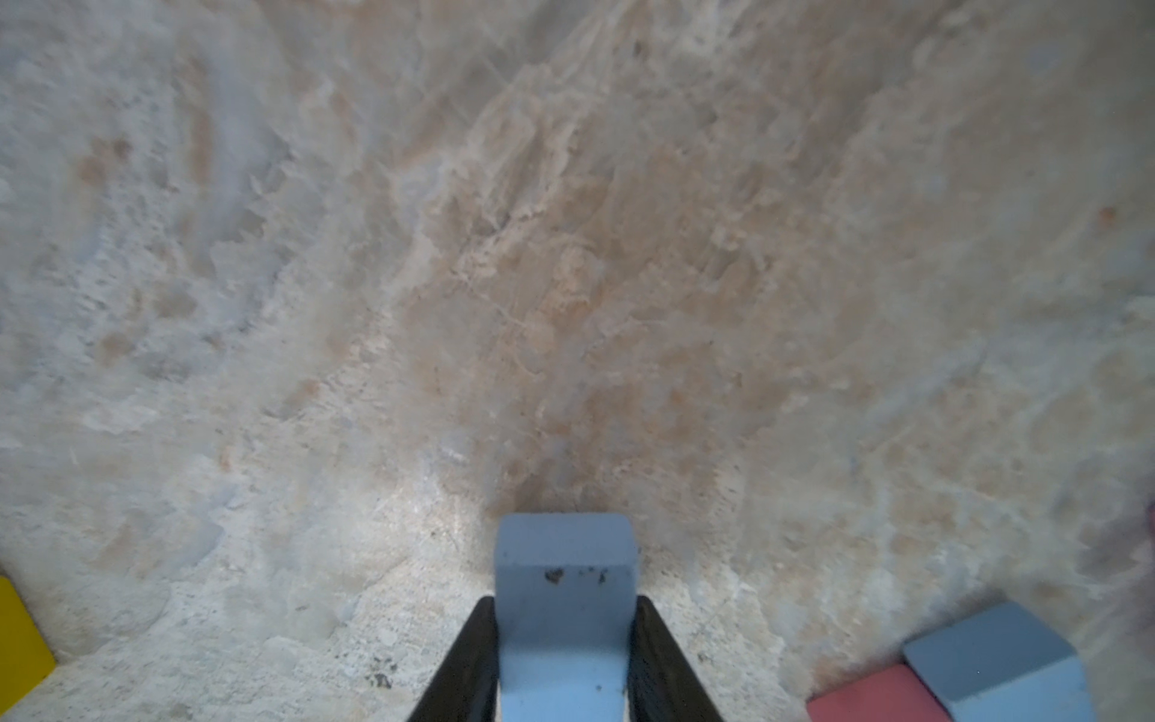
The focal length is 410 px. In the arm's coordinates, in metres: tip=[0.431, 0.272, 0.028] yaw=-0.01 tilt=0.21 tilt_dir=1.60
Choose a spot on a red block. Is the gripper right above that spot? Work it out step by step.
Red block: pixel (884, 698)
Where the gripper would land: (562, 612)
Gap right in the picture ~ 0.084 m
Gap up in the picture ~ -0.027 m
Picture right, in the arm's axes = (cos(yaw), sin(yaw)) = (cos(-0.01), sin(-0.01)) = (1.000, -0.010)
Picture up, in the arm's axes = (-sin(yaw), cos(yaw)) = (0.010, 1.000)
Move = gap right * picture right + gap up * picture up = 0.084 * (1.000, -0.010) + (-0.027) * (0.010, 1.000) = (0.084, -0.028) m
Goal = tip + move = (0.431, 0.272) + (0.084, -0.028) = (0.515, 0.244) m
Distance to move = sqrt(0.084**2 + (-0.028)**2) = 0.089 m
Lined up (within 0.02 m)? 0.089 >= 0.02, so no
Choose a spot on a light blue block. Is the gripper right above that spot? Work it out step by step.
Light blue block: pixel (1000, 670)
Where the gripper would land: (562, 612)
Gap right in the picture ~ 0.102 m
Gap up in the picture ~ -0.010 m
Picture right, in the arm's axes = (cos(yaw), sin(yaw)) = (cos(-0.01), sin(-0.01)) = (1.000, -0.010)
Picture up, in the arm's axes = (-sin(yaw), cos(yaw)) = (0.010, 1.000)
Move = gap right * picture right + gap up * picture up = 0.102 * (1.000, -0.010) + (-0.010) * (0.010, 1.000) = (0.102, -0.011) m
Goal = tip + move = (0.431, 0.272) + (0.102, -0.011) = (0.533, 0.261) m
Distance to move = sqrt(0.102**2 + (-0.011)**2) = 0.103 m
Lined up (within 0.02 m)? 0.103 >= 0.02, so no
